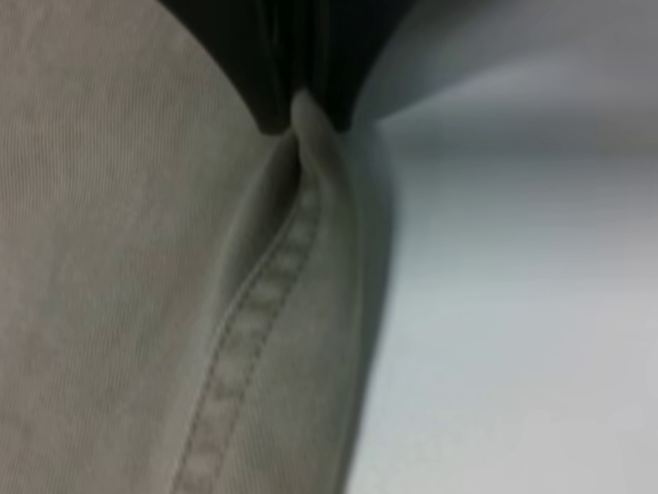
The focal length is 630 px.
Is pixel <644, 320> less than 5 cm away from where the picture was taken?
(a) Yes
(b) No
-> b
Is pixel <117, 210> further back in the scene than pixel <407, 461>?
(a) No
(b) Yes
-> b
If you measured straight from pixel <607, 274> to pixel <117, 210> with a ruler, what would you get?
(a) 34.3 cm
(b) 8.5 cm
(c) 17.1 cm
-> b
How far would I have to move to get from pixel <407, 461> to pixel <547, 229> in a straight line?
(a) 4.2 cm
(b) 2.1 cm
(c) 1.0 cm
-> a
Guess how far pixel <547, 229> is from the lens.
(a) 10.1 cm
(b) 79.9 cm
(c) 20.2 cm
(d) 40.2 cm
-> a
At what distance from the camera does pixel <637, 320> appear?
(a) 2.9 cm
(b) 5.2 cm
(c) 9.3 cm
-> c
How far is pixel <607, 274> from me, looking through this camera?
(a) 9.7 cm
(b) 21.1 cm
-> a
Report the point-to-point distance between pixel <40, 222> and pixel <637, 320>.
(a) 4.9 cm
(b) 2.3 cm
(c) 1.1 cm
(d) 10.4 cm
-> d
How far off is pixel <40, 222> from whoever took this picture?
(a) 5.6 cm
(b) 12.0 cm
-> b
